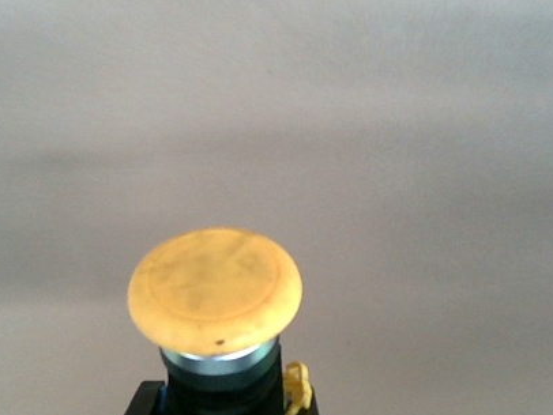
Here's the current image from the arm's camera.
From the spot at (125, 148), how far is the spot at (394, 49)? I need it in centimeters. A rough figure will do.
Approximately 15 centimetres

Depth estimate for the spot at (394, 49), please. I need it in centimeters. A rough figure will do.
Approximately 27 centimetres

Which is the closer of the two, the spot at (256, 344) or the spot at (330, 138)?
The spot at (256, 344)

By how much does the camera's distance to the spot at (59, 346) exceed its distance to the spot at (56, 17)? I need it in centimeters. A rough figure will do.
Approximately 6 centimetres

